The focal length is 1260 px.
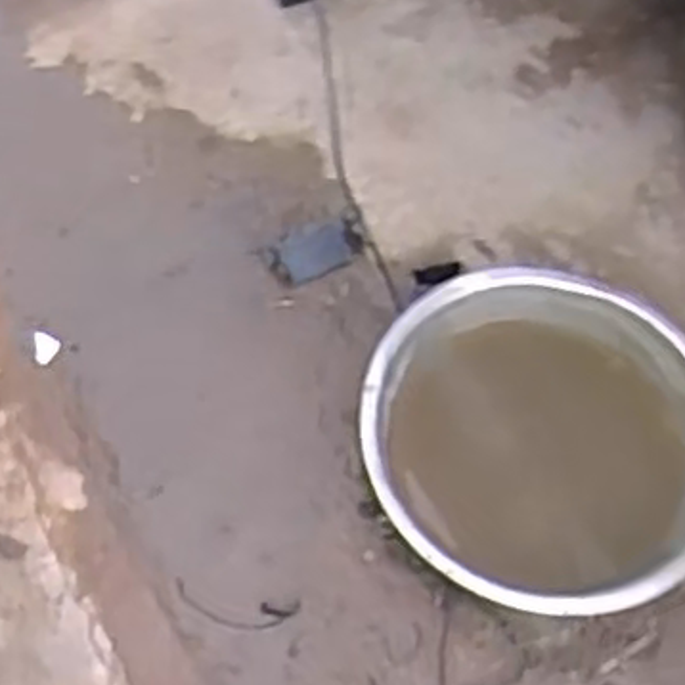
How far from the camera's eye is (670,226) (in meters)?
1.460

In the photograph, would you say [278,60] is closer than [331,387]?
No

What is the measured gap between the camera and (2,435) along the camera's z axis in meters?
1.320

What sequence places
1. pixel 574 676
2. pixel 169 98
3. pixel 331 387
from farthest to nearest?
pixel 169 98, pixel 331 387, pixel 574 676

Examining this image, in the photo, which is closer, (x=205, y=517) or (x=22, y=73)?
(x=205, y=517)

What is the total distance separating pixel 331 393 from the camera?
137.9 centimetres

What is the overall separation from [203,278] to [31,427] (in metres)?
0.259

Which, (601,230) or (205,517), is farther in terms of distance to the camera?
(601,230)

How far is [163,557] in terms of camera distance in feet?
4.208

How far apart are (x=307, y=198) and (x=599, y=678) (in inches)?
24.77

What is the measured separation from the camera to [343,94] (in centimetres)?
153.0

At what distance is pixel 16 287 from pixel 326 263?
1.157ft

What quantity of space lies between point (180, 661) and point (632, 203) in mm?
726

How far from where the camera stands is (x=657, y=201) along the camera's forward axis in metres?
1.465

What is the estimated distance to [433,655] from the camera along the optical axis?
4.069 ft

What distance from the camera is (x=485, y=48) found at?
61.57 inches

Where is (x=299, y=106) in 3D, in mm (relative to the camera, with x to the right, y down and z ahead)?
(-52, -283, 1519)

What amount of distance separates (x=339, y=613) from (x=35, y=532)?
323 mm

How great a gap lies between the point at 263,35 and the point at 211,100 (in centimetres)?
11.3

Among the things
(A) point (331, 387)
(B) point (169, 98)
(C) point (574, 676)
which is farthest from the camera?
(B) point (169, 98)

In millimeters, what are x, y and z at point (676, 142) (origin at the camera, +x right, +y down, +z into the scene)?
(388, -232, 1489)

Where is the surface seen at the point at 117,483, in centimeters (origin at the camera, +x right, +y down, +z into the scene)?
(-23.8, 14.9, 131.4)

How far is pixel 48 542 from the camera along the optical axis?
4.173 feet
